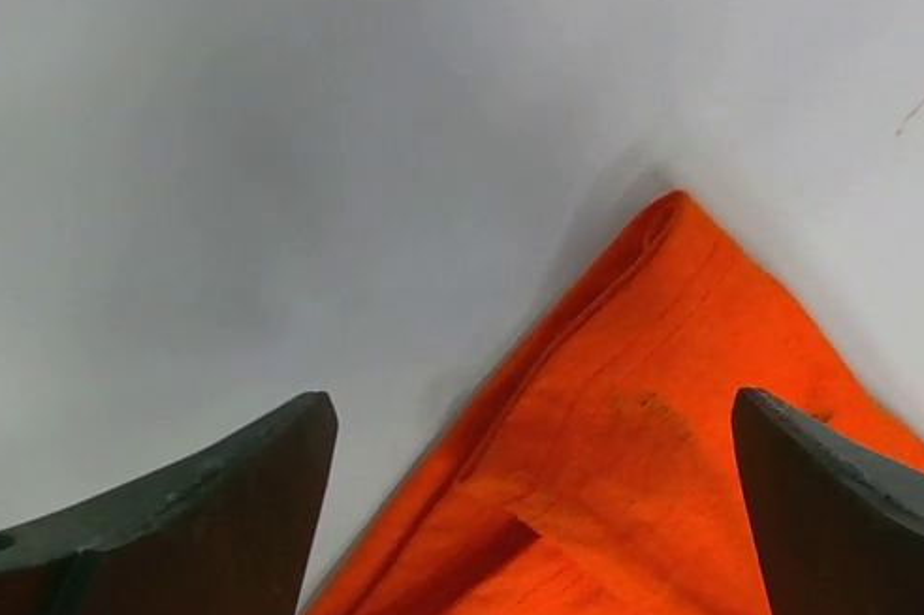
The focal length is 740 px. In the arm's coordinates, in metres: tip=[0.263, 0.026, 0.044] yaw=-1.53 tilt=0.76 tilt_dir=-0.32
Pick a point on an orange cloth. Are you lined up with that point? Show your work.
Orange cloth: pixel (552, 604)
Going straight down, the gripper lands at: (481, 363)
Offset right in the picture ≈ 0.017 m
Offset up in the picture ≈ -0.066 m
Picture right, in the arm's axes = (cos(yaw), sin(yaw)) = (cos(-1.53), sin(-1.53)) = (0.041, -0.999)
Picture up, in the arm's axes = (-sin(yaw), cos(yaw)) = (0.999, 0.041)
Move = offset right * picture right + offset up * picture up = 0.017 * (0.041, -0.999) + (-0.066) * (0.999, 0.041) = (-0.065, -0.020) m
Target = tip + move = (0.263, 0.026) + (-0.065, -0.020) = (0.198, 0.006) m
Length of the move = sqrt((-0.065)^2 + (-0.020)^2) = 0.068 m
Lined up (within 0.02 m)? 0.068 >= 0.02, so no
